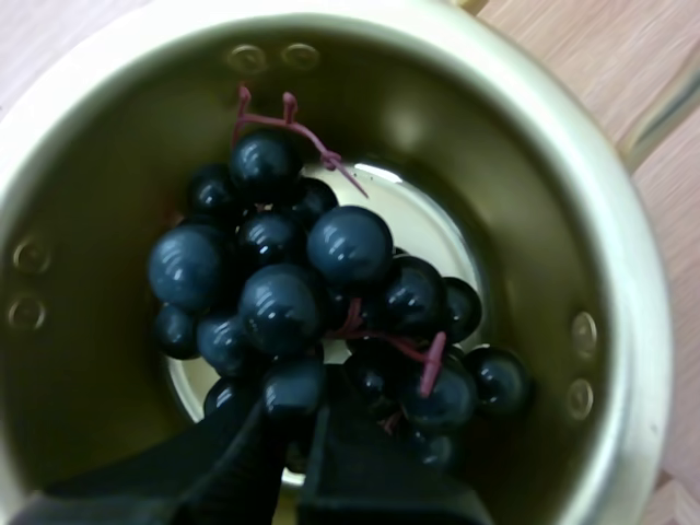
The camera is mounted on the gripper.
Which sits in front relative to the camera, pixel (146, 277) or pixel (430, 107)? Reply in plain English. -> Pixel (430, 107).
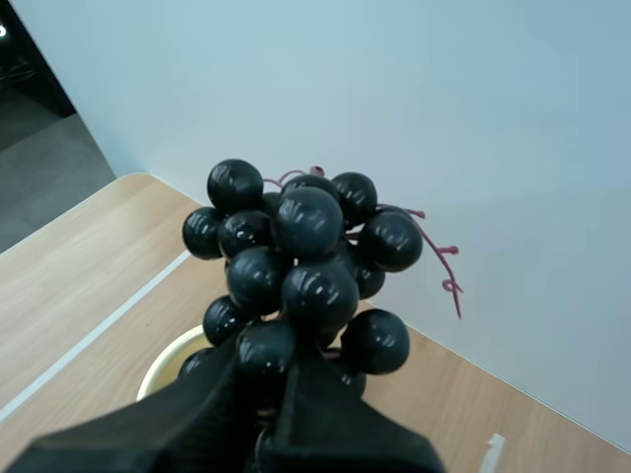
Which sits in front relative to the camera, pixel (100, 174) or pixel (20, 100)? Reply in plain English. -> Pixel (100, 174).
